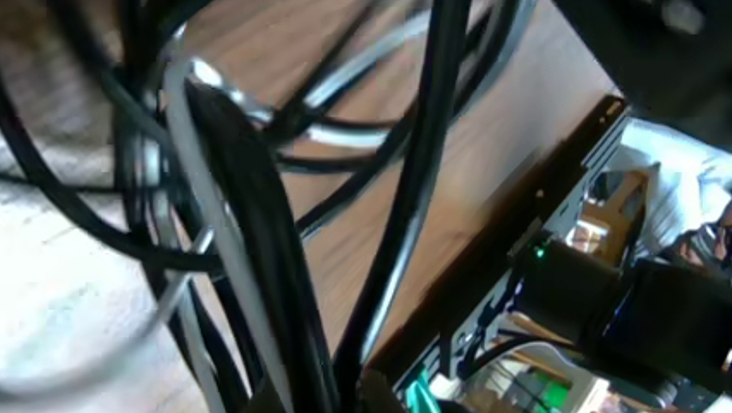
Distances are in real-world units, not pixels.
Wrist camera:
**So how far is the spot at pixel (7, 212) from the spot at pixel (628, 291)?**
35.9 centimetres

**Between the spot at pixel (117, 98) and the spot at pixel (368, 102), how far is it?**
11.7 centimetres

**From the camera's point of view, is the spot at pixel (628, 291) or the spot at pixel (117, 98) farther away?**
the spot at pixel (628, 291)

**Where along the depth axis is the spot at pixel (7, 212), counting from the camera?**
13.1 centimetres

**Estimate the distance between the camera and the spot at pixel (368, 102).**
23.6 centimetres

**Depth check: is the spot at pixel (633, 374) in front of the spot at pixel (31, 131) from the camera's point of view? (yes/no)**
no

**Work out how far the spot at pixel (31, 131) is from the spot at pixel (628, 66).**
14.0 centimetres

